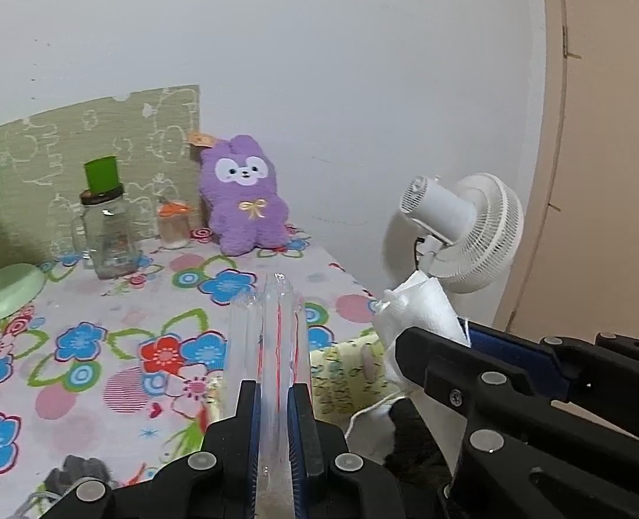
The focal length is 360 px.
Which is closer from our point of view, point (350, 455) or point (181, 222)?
point (350, 455)

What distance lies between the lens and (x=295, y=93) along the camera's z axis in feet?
2.145

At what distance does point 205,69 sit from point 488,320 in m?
1.300

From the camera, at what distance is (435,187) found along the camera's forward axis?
71.0cm

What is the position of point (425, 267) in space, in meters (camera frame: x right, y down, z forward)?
(0.243, 0.015, 0.797)

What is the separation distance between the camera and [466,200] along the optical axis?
0.765 meters

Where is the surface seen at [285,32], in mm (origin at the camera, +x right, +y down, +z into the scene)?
(-49, -437, 588)

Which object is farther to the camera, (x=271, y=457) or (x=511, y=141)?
(x=511, y=141)

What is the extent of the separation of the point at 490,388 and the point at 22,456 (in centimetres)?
37.3

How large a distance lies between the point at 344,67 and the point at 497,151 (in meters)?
0.579

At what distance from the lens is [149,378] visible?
0.327 m

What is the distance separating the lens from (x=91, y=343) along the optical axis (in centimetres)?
36.2

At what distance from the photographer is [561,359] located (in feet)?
0.314

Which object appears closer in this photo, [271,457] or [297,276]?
[271,457]

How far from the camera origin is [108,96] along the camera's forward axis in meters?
0.497

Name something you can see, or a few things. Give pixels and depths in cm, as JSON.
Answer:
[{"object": "flowered table", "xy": [45, 375], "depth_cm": 30.3}, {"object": "small orange-lidded jar", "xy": [173, 224], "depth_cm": 55.6}, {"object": "purple plush bunny", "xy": [246, 195], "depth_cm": 57.1}]

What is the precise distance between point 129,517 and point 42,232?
0.680 metres

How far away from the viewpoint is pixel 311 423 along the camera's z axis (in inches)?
3.58
